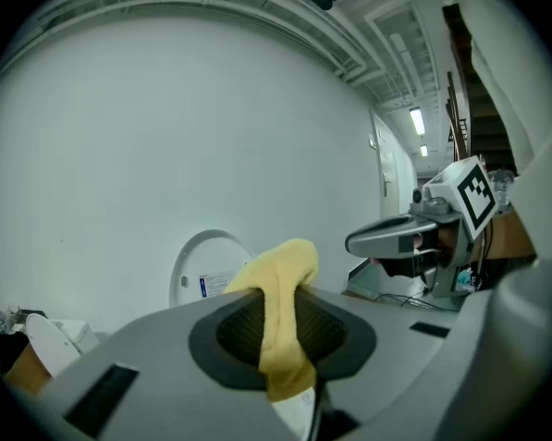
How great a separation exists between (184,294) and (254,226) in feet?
1.363

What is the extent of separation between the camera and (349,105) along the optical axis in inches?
44.30

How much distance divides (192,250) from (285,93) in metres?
1.022

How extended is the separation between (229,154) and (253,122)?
0.230m

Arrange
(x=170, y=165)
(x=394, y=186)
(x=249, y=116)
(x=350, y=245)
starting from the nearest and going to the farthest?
1. (x=350, y=245)
2. (x=170, y=165)
3. (x=249, y=116)
4. (x=394, y=186)

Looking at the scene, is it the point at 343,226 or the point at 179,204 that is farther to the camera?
the point at 343,226

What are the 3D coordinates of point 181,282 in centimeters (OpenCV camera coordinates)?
(-35.1, 23.3, 43.9)

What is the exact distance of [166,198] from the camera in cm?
45.6

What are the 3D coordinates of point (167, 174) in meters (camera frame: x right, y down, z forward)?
(-0.423, -0.179, 0.450)

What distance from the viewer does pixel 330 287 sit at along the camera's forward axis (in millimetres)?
1065

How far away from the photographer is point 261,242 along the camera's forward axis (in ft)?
2.242

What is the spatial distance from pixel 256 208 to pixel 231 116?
1.542 ft

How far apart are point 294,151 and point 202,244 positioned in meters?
0.689

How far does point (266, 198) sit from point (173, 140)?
1.610ft

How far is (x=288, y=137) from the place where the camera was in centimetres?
73.1

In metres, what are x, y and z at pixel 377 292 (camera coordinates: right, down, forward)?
(0.876, 0.629, 0.975)

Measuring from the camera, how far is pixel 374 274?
4.137ft

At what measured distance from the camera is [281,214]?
739mm

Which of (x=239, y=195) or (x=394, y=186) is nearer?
(x=239, y=195)

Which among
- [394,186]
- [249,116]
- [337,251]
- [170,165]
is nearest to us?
[170,165]

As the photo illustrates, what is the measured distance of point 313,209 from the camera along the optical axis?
0.868 m

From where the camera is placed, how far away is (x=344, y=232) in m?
1.092

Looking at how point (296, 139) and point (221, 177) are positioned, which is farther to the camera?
point (296, 139)
